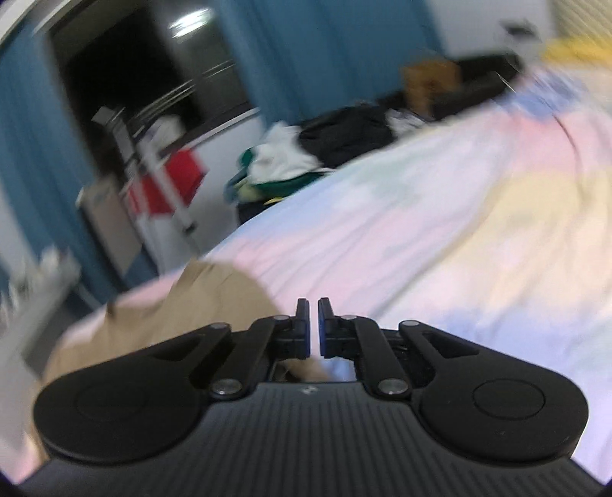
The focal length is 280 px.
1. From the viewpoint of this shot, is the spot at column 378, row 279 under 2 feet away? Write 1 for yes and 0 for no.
1
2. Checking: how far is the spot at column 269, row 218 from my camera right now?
About 1.6 feet.
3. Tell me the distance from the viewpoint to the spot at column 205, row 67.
About 4.6 feet.
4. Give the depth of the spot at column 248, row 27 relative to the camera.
About 3.8 feet.
